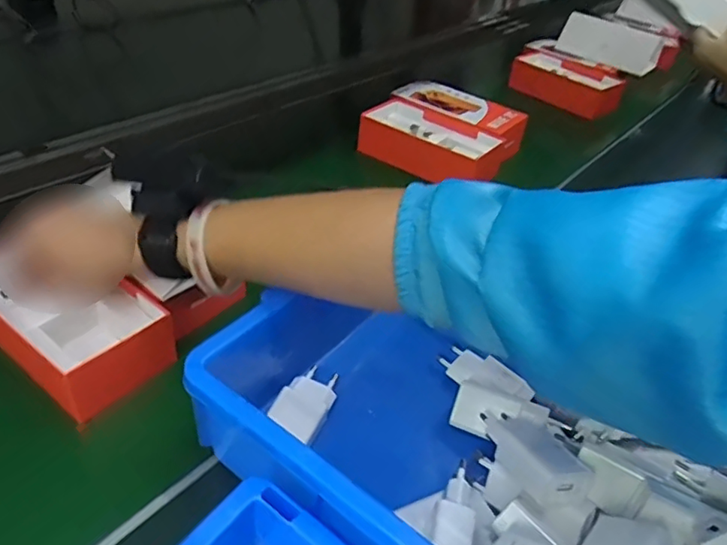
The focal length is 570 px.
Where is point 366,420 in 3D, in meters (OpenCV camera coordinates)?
(0.002, 0.112, 0.433)

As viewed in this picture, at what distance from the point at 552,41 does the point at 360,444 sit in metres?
0.91

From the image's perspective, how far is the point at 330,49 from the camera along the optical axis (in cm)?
164.7

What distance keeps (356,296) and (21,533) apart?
14.59 inches

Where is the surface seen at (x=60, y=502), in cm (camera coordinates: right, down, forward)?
(-26.8, 20.3, 50.6)

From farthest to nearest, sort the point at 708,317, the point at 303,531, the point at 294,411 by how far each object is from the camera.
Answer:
1. the point at 294,411
2. the point at 303,531
3. the point at 708,317

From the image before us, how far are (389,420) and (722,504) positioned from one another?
213 mm

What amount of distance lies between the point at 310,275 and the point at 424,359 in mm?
158

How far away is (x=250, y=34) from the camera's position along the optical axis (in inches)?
53.85

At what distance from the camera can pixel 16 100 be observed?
1.14m

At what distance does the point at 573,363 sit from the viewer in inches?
10.66

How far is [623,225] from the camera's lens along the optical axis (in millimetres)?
251

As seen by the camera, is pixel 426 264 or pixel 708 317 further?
pixel 426 264

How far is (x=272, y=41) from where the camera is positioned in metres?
1.50

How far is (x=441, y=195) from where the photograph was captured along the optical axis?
0.31m

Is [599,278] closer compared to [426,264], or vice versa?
[599,278]

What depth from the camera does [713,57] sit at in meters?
0.77

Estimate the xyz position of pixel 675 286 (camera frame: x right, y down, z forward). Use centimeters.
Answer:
(12.1, 0.5, 22.3)

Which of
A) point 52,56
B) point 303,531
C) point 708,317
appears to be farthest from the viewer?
point 52,56

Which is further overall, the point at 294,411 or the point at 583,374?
the point at 294,411

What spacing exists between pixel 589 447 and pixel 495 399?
0.259 ft

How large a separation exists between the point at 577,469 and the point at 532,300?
0.14 metres

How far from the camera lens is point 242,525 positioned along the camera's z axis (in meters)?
0.34
